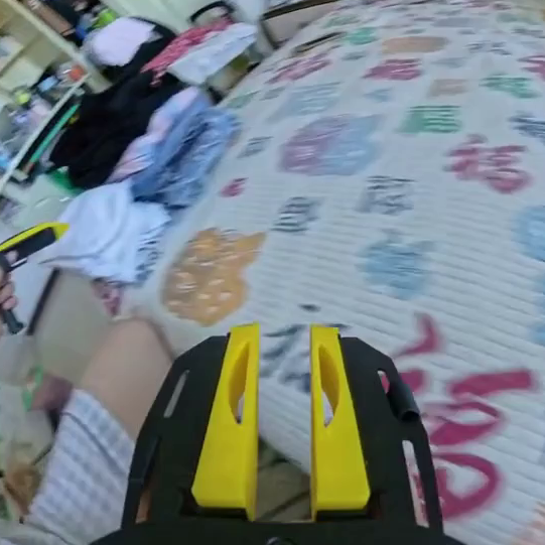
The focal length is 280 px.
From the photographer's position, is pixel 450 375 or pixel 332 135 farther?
pixel 332 135

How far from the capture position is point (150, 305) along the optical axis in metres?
0.42

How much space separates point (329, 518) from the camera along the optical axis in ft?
0.15

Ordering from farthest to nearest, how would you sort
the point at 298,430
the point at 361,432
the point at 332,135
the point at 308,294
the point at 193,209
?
the point at 193,209
the point at 332,135
the point at 308,294
the point at 298,430
the point at 361,432

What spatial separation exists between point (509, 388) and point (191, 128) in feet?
1.95

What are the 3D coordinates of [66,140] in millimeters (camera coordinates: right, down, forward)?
(-375, -263, 429)

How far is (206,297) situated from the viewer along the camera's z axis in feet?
1.23

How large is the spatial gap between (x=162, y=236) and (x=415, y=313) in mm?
440

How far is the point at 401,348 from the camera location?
0.23 metres

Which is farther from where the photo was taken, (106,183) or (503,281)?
(106,183)

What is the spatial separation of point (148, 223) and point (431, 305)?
1.559ft

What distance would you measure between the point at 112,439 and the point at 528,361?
1.396 feet

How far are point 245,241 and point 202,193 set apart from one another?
180 mm

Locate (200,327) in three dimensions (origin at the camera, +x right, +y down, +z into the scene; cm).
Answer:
(-9.3, 6.8, 35.3)

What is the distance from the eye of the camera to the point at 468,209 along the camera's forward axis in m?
0.26

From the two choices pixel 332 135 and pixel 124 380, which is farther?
pixel 332 135

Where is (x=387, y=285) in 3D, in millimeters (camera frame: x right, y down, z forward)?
(112, 10, 264)

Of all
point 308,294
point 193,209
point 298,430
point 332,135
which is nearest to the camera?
point 298,430

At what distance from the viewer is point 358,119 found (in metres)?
0.42

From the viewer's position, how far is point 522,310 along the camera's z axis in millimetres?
189

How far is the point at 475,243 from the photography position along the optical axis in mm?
239

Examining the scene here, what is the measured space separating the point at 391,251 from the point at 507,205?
0.469 ft

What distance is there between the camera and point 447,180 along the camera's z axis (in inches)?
11.29
